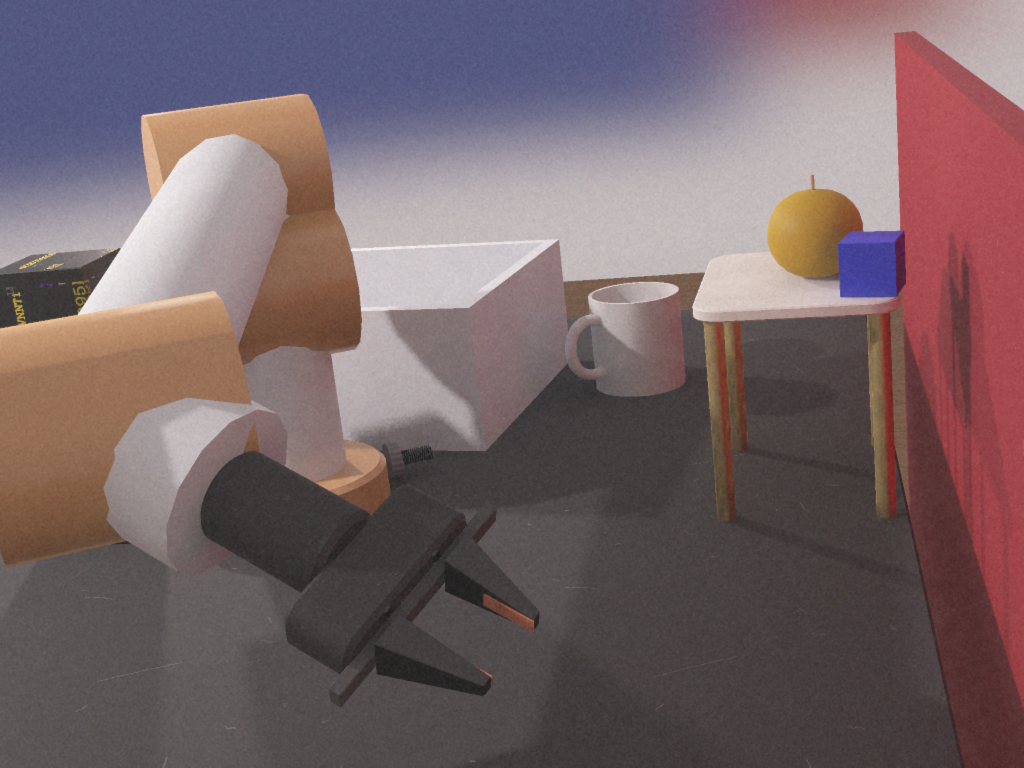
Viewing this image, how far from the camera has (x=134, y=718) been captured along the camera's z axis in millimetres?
782

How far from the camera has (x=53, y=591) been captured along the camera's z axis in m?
0.968

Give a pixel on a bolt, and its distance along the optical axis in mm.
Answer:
(403,457), 1110 mm

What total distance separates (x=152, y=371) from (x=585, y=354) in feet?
2.675

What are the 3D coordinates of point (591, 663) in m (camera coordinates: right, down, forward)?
(0.044, 0.155, 0.786)

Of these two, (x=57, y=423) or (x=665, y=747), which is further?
(x=665, y=747)

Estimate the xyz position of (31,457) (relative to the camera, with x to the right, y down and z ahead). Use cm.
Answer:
(-20.3, 3.1, 59.8)

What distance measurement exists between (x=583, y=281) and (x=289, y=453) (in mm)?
4861

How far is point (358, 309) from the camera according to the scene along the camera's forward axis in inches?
39.00

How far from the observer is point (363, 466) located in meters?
1.041

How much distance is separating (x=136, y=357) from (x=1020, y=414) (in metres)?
0.425

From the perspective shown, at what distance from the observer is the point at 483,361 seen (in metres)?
1.150

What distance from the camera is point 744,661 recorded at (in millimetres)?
770

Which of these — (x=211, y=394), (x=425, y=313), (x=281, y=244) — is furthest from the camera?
(x=425, y=313)

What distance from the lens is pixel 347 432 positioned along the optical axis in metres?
1.187

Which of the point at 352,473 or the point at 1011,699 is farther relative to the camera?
the point at 352,473

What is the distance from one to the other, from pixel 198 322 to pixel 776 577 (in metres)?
0.406

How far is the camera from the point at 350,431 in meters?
1.186
